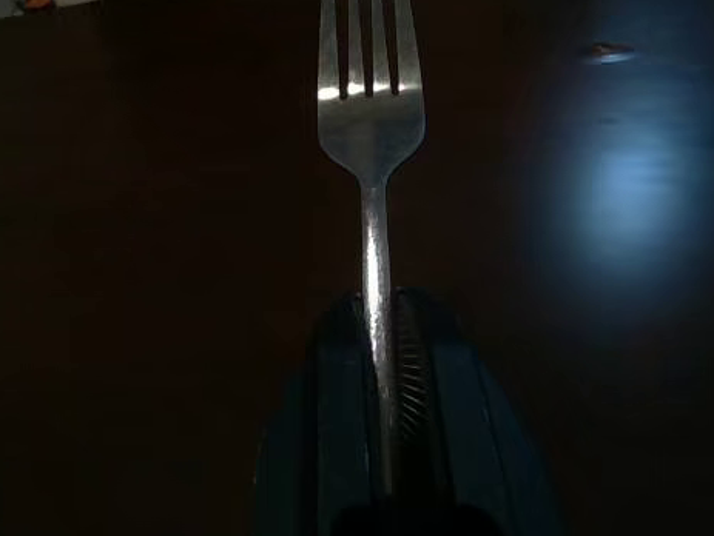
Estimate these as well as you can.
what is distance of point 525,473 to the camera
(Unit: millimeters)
Point 525,473 sits about 74 mm away.
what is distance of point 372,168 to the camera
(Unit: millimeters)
Point 372,168 sits about 120 mm away.
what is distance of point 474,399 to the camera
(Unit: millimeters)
Point 474,399 sits about 77 mm away.
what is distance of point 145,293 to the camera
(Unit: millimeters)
Point 145,293 sits about 254 mm away.
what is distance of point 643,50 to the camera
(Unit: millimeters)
Point 643,50 sits about 334 mm away.
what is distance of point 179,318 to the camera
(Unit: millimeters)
Point 179,318 sits about 241 mm away.
